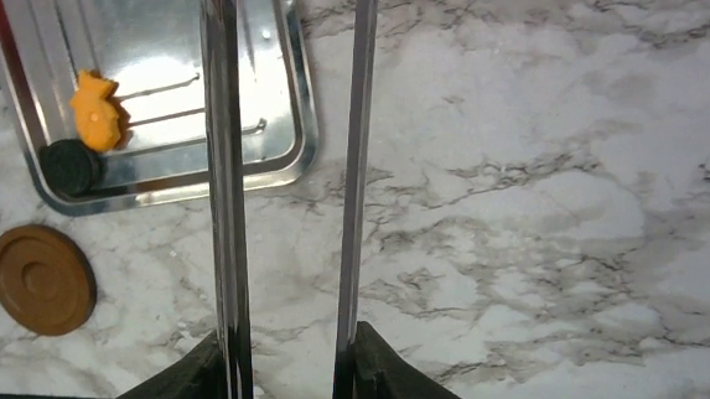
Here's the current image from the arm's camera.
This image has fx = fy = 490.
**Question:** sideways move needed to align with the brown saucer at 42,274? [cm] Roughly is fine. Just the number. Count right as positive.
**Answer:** -25

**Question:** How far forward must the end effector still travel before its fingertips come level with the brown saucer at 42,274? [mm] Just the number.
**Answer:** 208

